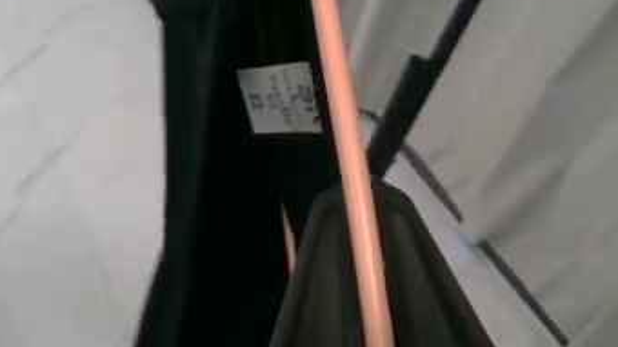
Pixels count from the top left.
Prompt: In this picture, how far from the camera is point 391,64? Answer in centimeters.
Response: Around 171.7 centimeters

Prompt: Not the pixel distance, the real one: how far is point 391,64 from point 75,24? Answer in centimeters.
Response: Around 92.5 centimeters

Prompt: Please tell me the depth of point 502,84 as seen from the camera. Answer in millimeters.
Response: Around 1492 millimeters

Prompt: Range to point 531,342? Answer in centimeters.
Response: Around 140.5 centimeters

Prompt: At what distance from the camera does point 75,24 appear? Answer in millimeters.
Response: Around 1731 millimeters

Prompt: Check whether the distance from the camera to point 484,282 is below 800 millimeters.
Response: No

